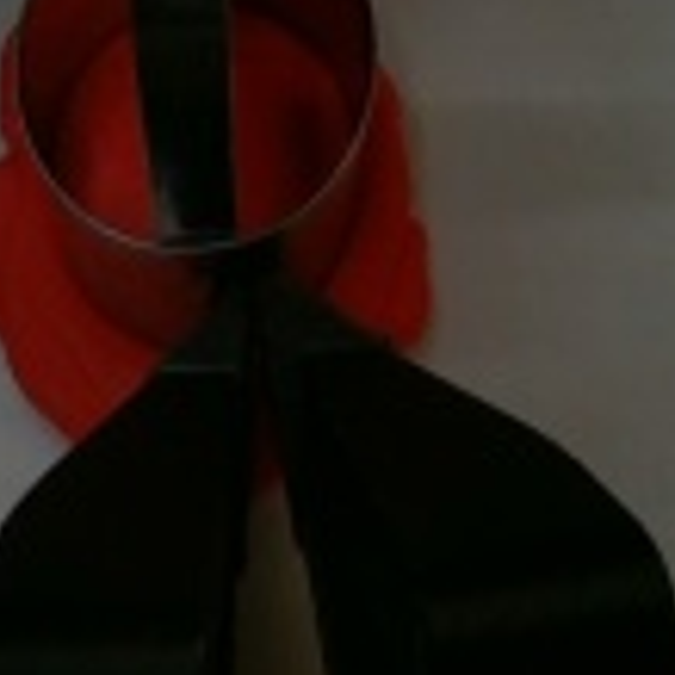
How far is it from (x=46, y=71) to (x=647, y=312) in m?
0.10

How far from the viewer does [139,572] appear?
78 millimetres

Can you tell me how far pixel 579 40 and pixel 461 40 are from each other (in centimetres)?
2.3

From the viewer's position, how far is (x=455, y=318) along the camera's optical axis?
168mm

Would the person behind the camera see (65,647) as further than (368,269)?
No

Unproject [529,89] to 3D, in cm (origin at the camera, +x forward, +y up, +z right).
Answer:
(18.5, 3.5, 3.6)

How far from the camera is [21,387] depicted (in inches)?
5.83

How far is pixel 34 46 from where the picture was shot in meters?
0.14

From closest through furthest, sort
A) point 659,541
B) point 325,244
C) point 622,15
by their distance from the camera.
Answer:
point 325,244 → point 659,541 → point 622,15

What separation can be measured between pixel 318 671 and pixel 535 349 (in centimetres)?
5.5

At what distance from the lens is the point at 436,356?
0.17 m

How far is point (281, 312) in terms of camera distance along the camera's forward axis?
13.2cm

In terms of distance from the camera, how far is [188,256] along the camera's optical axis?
0.400 feet

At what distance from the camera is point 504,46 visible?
18.8 centimetres

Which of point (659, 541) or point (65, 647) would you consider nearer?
point (65, 647)

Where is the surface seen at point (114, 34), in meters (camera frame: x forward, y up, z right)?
(0.150, 0.036, -0.036)

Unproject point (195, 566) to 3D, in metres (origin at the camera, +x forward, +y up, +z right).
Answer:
(0.079, -0.014, -0.012)

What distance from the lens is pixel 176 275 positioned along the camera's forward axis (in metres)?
0.12

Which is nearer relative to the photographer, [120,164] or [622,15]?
[120,164]

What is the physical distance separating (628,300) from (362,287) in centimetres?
5.1

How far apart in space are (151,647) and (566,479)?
38 mm

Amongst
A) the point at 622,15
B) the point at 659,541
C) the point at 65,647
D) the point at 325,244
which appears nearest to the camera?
the point at 65,647

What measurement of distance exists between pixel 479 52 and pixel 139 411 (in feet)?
0.36
